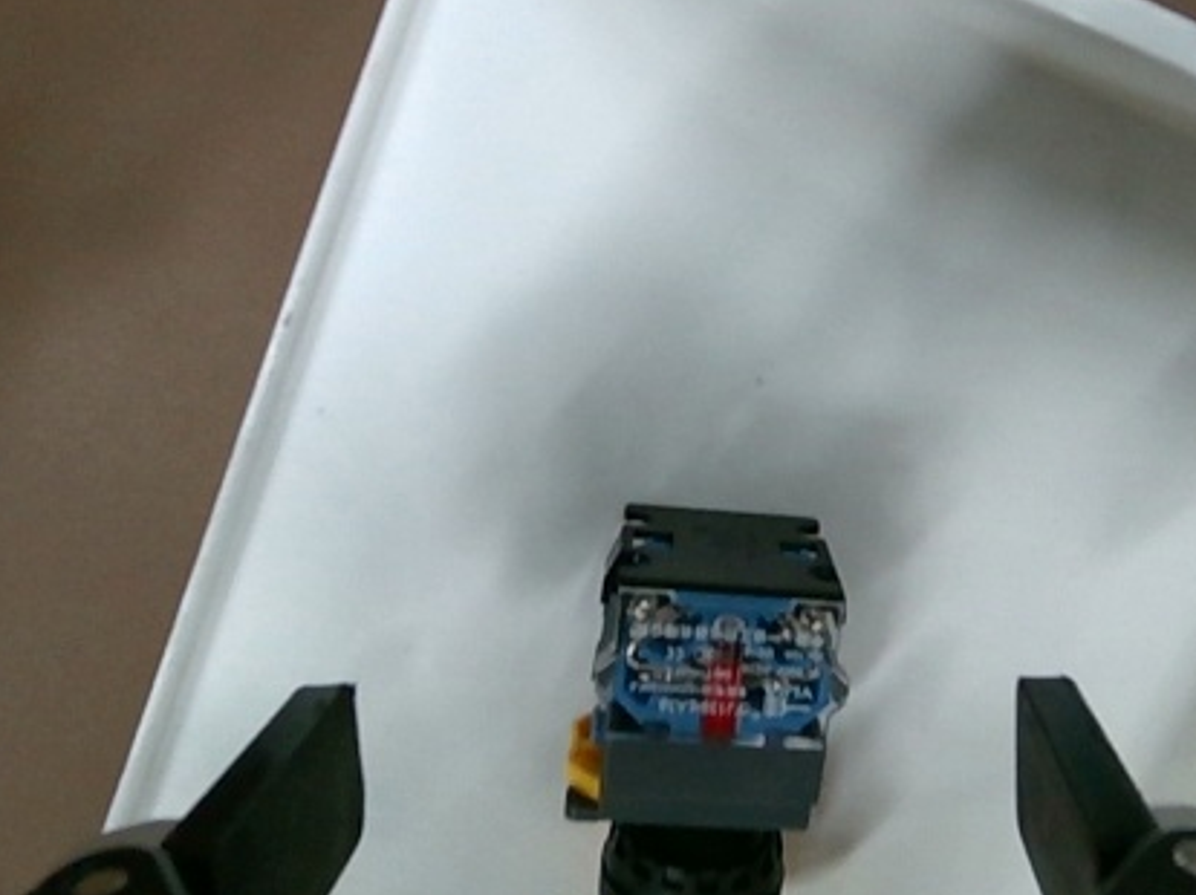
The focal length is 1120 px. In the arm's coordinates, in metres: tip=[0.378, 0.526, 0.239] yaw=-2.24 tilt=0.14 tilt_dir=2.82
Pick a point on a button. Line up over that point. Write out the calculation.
Button: pixel (720, 705)
Spot straight below the gripper: (687, 700)
Error right in the picture ≈ 0.004 m
Error up in the picture ≈ 0.002 m
Picture right, in the arm's axes = (cos(yaw), sin(yaw)) = (cos(-2.24), sin(-2.24)) = (-0.620, -0.784)
Picture up, in the arm's axes = (-sin(yaw), cos(yaw)) = (0.784, -0.620)
Move = error right * picture right + error up * picture up = 0.004 * (-0.620, -0.784) + 0.002 * (0.784, -0.620) = (-0.001, -0.004) m
Target = tip + move = (0.378, 0.526) + (-0.001, -0.004) = (0.377, 0.522) m
Length of the move = sqrt((-0.001)^2 + (-0.004)^2) = 0.004 m
Lined up already (within 0.02 m)? 0.004 < 0.02, so yes
